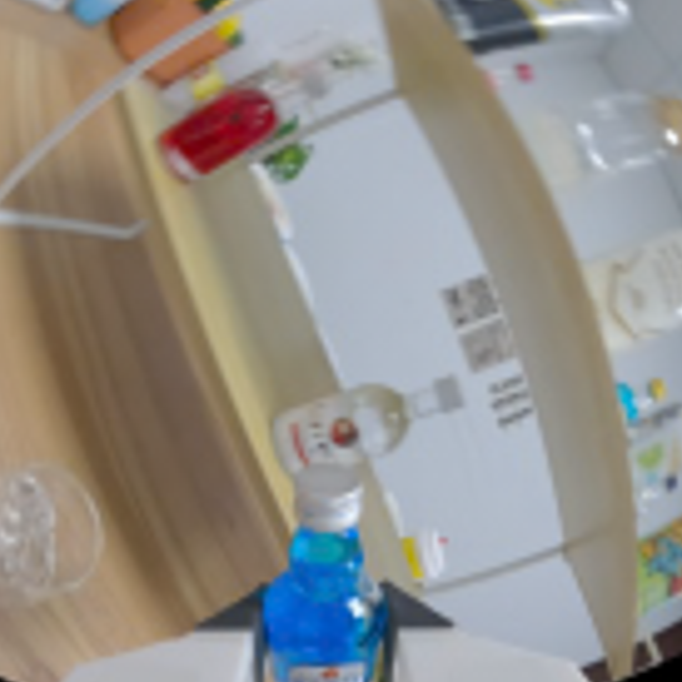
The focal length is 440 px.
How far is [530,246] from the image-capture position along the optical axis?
202 millimetres

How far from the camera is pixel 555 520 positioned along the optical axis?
76.69 inches

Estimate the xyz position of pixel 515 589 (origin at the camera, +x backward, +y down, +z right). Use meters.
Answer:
(-2.014, 1.368, 1.011)

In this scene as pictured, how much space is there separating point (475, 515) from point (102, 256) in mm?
2131

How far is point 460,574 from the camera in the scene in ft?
6.796

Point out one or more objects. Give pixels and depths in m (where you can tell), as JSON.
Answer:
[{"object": "dark-and-yellow container", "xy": [530, 7]}, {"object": "clear glass cup", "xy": [12, 530]}, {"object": "red-and-white label", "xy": [345, 425], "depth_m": 0.209}]

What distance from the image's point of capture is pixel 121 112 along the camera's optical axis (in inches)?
7.98

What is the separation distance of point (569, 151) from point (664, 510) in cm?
260.4

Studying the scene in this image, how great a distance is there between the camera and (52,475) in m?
0.175

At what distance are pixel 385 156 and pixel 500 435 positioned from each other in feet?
4.773

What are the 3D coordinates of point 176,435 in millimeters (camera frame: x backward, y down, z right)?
(-392, 90, -158)

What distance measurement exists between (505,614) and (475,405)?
1.311 metres

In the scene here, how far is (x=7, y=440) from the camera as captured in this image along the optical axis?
0.694 feet

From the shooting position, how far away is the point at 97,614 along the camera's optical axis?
0.214m

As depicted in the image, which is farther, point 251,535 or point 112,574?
point 251,535

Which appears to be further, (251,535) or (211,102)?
(251,535)

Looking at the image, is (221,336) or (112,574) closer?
(221,336)

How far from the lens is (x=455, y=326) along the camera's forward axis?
198.6cm
